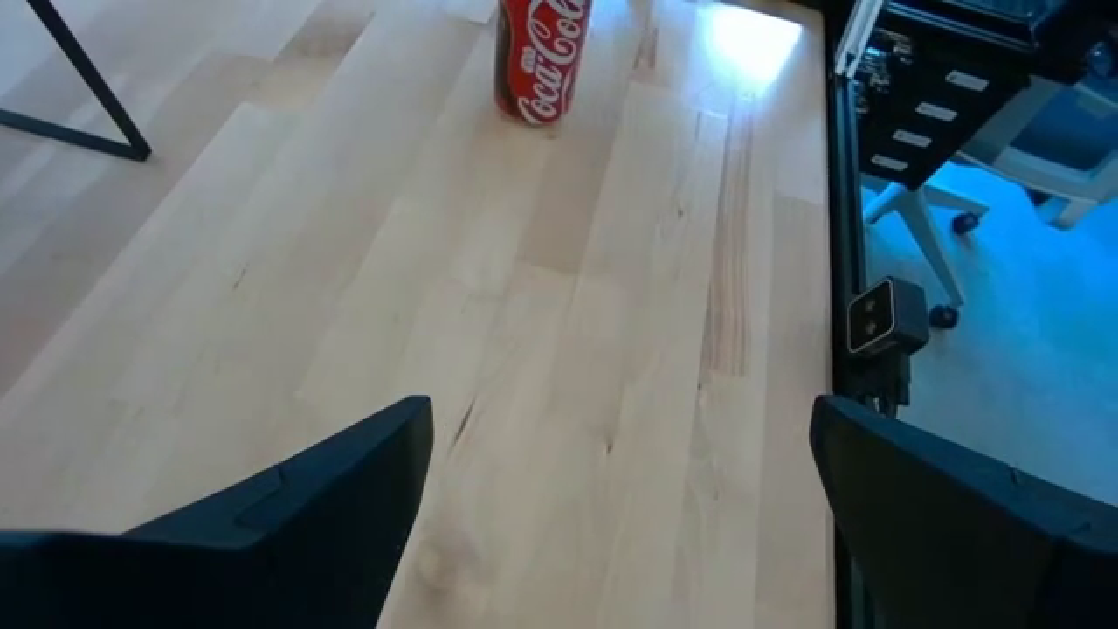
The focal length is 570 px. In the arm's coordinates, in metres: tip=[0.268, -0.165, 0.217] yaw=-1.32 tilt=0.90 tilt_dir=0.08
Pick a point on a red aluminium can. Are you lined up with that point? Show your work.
Red aluminium can: pixel (533, 81)
Where the gripper would land, going straight down: (498, 567)
Offset right in the picture: about 0.001 m
Offset up in the picture: about 0.336 m
Picture right, in the arm's axes = (cos(yaw), sin(yaw)) = (cos(-1.32), sin(-1.32)) = (0.248, -0.969)
Picture up, in the arm's axes = (-sin(yaw), cos(yaw)) = (0.969, 0.248)
Move = offset right * picture right + offset up * picture up = 0.001 * (0.248, -0.969) + 0.336 * (0.969, 0.248) = (0.326, 0.082) m
Goal = tip + move = (0.268, -0.165) + (0.326, 0.082) = (0.594, -0.083) m
Length of the move = sqrt(0.326^2 + 0.082^2) = 0.336 m
Lined up (within 0.02 m)? 0.336 >= 0.02, so no
